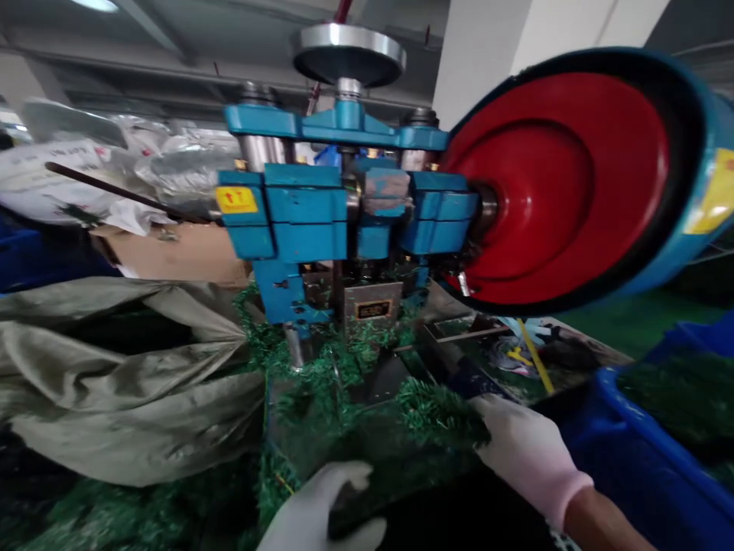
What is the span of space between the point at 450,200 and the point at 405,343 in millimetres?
457

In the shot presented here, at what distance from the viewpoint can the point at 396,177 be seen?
195 millimetres

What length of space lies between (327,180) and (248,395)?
0.79m

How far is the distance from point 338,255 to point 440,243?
10.5 cm

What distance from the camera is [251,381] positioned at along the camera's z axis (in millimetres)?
658

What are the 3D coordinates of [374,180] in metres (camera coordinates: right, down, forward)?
(0.007, -0.101, 0.193)

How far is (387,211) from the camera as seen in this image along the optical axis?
21.2 centimetres

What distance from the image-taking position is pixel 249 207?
17.3 cm

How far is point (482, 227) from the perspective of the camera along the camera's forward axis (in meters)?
0.26

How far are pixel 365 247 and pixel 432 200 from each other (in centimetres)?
8.8

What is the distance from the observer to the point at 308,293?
0.31 meters

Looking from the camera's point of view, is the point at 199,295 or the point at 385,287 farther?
the point at 199,295

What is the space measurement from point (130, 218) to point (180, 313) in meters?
0.65

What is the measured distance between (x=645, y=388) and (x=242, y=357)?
83.1 centimetres

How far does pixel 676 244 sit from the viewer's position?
0.524 ft

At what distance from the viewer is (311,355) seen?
493mm

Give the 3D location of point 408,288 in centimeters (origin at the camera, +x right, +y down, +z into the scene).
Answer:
(6.2, 2.6, 34.7)

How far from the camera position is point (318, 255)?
21.2cm

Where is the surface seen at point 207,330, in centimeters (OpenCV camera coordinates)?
(-40.6, 18.8, 64.0)
